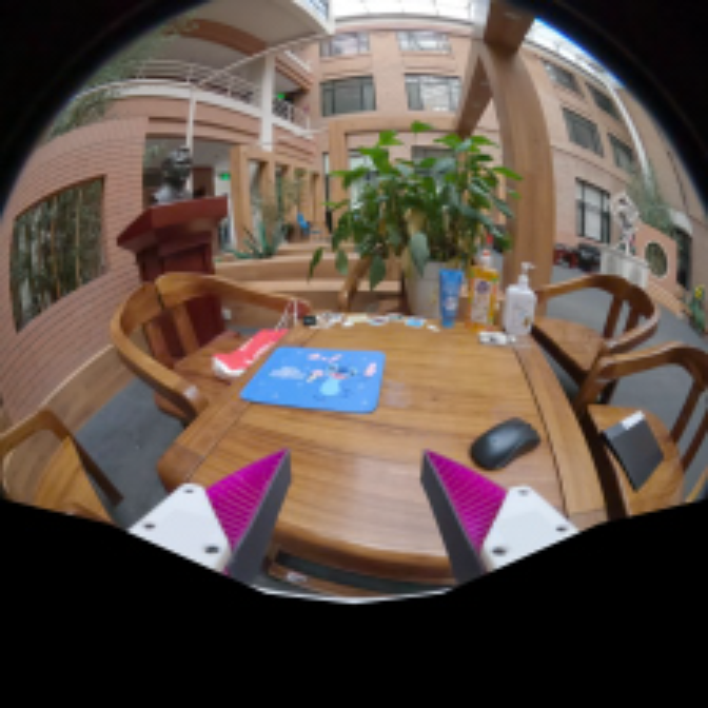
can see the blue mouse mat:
yes
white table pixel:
white table not visible
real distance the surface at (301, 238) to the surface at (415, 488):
6.741 m
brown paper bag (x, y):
not in view
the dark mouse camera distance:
0.326 m
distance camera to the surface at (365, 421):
0.430 m
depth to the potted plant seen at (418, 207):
1.008 m
